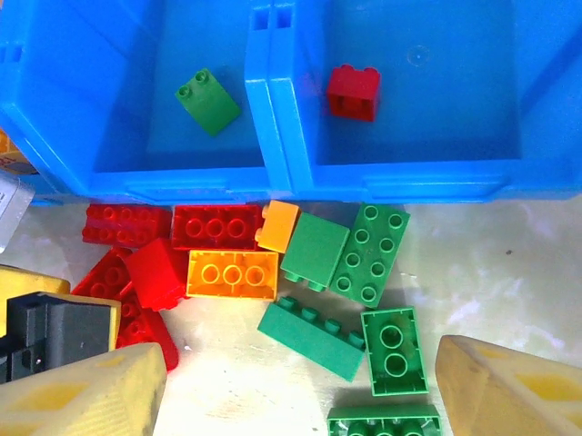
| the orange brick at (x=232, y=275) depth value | 24.0 centimeters |
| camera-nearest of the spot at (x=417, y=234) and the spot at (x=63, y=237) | the spot at (x=417, y=234) |
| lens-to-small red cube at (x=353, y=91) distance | 22.9 centimeters |
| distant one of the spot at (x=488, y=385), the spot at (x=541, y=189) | the spot at (x=541, y=189) |
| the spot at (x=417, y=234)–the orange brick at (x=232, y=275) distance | 12.8 centimeters |
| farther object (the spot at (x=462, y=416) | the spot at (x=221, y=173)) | the spot at (x=221, y=173) |
